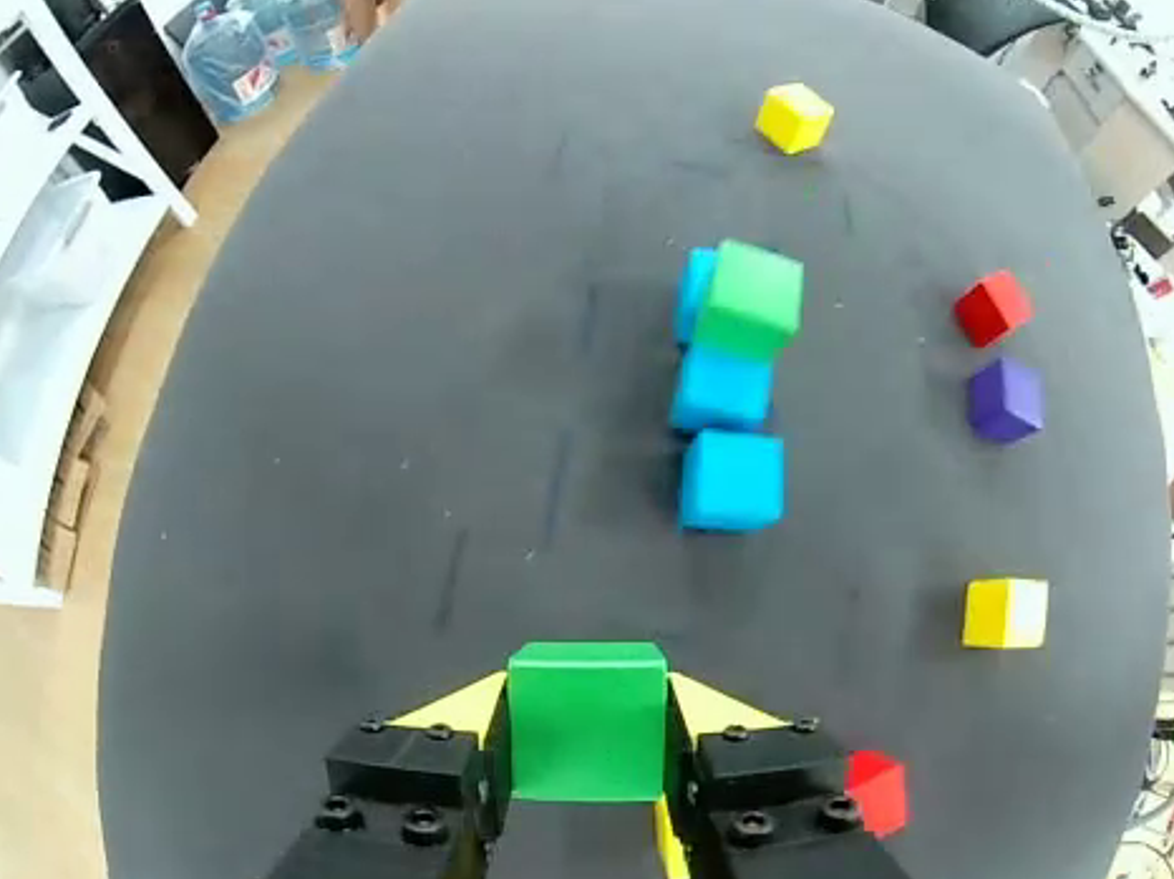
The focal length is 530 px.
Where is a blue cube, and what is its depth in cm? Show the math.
Location: (731, 492)
Endpoints: (733, 434), (733, 530)
Size in the image = 530 - 434 = 96 px
Actual size ~ 3.4 cm
Depth = focal length * actual size / size in the image = 530 * 3.4 / 96 = 18.8 cm
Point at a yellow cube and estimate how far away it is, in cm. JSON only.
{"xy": [794, 117], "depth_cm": 22.9}
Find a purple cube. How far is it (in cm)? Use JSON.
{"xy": [1006, 391], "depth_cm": 19.3}
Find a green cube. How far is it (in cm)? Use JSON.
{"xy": [749, 316], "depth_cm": 16.1}
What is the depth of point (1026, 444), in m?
0.220
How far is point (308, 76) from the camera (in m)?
1.200
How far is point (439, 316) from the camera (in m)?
0.221
